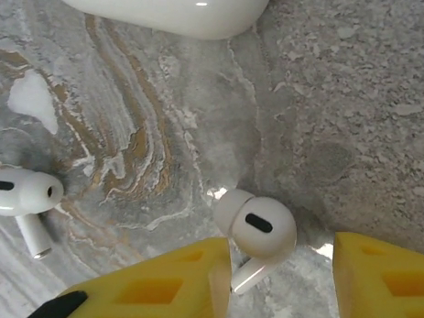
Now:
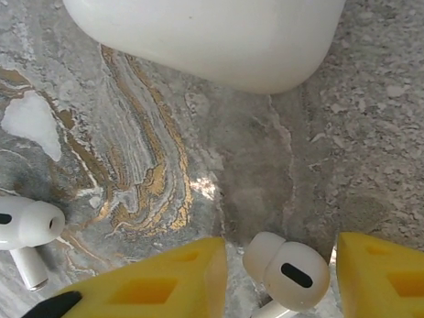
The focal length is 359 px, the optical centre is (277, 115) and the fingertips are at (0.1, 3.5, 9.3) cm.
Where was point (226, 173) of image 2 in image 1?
[200, 131]
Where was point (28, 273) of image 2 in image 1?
[32, 241]
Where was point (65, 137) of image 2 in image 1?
[60, 111]
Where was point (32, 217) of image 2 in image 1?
[32, 185]
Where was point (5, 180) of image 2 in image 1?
[13, 156]
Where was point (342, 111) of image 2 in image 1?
[298, 58]
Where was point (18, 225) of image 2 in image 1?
[20, 192]
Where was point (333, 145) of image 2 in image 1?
[294, 93]
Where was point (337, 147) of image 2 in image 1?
[298, 94]
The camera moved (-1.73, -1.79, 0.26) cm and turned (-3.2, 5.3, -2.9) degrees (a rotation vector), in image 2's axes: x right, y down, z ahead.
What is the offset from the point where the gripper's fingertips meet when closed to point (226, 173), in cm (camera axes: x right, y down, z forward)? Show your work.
In image 1: (200, 131)
Lens distortion: small
Without the rotation = (200, 131) rotated by (3.2, -5.3, 2.9) degrees = (164, 106)
Disparity in y = 106 - 173 = -67 px
Pixels from centre = 106 - 115 = -9 px
Depth = (focal length × move down - pixels from centre × move ahead) / disparity = (359 × (-1.79) - (-9) × 0.26) / (-67) = (-642.61 - (-2.34)) / (-67) = -640.27 / (-67) = 9.6 cm
Right of the camera = (x - centre x) × depth / focal length = (226 - 277) × 9.6 / 359 = -1.4 cm
Down from the camera = (y - centre y) × depth / focal length = (173 - 115) × 9.6 / 359 = 1.6 cm
Offset = (right, down, depth) - fingertips = (-1.4, 1.6, 9.6) - (0.1, 3.5, 9.3) = (-1.5, -1.9, 0.3) cm
Is that point where the fingertips would close? maybe
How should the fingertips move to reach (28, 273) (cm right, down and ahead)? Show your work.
In image 1: (32, 241)
Lens distortion: small
Without the rotation = (32, 241) rotated by (3.2, -5.3, 2.9) degrees = (-21, 213)
Disparity in y = 213 - 273 = -60 px
Pixels from centre = 213 - 115 = 98 px
Depth = (focal length × move down - pixels from centre × move ahead) / disparity = (359 × (-1.79) - 98 × 0.26) / (-60) = (-642.61 - 25.48) / (-60) = -668.09 / (-60) = 11.1 cm
Right of the camera = (x - centre x) × depth / focal length = (28 - 277) × 11.1 / 359 = -7.7 cm
Down from the camera = (y - centre y) × depth / focal length = (273 - 115) × 11.1 / 359 = 4.9 cm
Offset = (right, down, depth) - fingertips = (-7.7, 4.9, 11.1) - (0.1, 3.5, 9.3) = (-7.8, 1.4, 1.8) cm
Is that point where the fingertips would close? no
